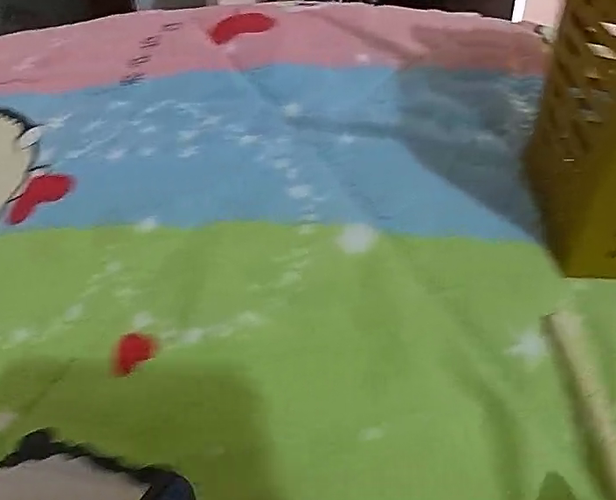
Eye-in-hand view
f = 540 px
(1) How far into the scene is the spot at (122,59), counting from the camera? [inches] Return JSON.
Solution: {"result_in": 11.8}
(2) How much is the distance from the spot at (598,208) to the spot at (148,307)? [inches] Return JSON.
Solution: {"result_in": 5.8}
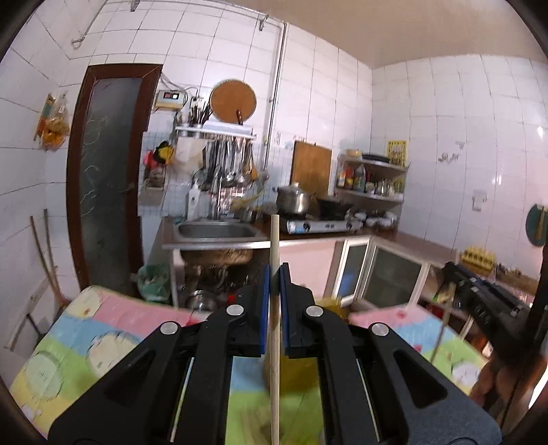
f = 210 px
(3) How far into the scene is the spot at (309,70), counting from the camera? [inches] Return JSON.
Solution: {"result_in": 65.3}
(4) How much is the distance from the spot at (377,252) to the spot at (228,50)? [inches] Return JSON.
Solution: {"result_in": 81.3}
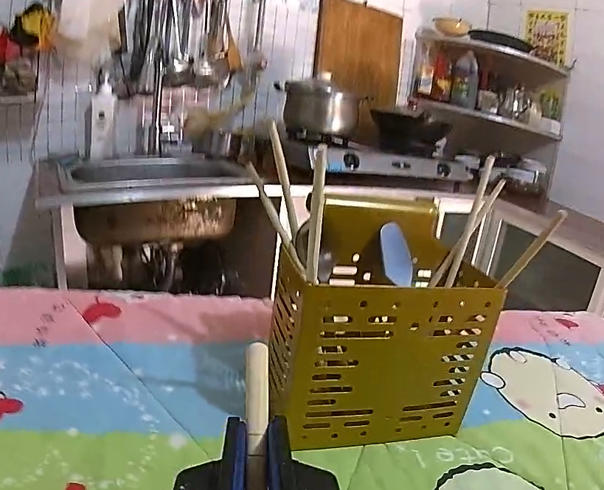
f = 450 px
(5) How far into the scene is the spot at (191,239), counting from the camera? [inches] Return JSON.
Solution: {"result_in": 46.8}
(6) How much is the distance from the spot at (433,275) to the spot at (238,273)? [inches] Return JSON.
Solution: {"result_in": 43.1}
